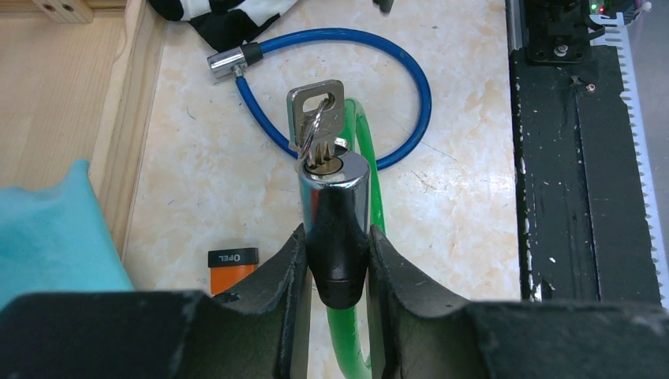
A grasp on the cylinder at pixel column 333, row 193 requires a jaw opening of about 1.9 cm.
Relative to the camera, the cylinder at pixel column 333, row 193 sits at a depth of 9.3 cm.
